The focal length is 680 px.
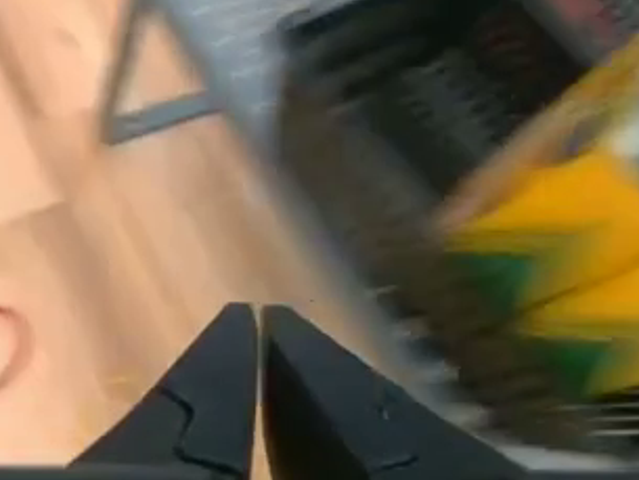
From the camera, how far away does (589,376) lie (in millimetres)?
192

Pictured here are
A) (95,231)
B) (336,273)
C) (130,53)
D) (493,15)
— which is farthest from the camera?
(95,231)

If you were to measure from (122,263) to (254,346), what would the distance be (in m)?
0.279

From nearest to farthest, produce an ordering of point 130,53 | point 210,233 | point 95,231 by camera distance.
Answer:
point 130,53
point 95,231
point 210,233

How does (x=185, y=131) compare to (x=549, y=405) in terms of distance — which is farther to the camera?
(x=185, y=131)

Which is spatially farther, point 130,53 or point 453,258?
point 130,53

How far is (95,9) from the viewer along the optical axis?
411 millimetres

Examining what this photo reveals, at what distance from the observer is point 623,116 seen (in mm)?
167

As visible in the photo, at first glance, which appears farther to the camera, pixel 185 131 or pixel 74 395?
pixel 185 131

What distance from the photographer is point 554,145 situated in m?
0.194

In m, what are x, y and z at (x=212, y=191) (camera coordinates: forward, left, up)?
(0.388, 0.062, 0.028)

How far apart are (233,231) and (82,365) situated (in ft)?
0.372

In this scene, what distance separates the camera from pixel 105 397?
12.47 inches

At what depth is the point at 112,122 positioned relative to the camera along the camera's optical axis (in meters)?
0.361

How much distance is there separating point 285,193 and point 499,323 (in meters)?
0.088

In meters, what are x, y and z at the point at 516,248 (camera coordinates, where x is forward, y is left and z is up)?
(0.189, -0.050, -0.002)

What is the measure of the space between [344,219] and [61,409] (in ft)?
0.575

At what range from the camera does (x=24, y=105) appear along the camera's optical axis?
36.3 centimetres

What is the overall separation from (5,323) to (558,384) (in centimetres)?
24.5

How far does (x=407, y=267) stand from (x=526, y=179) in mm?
44

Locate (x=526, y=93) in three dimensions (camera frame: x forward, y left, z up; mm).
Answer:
(266, -75, 55)

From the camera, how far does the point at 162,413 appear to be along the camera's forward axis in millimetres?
67

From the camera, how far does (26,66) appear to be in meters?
0.374
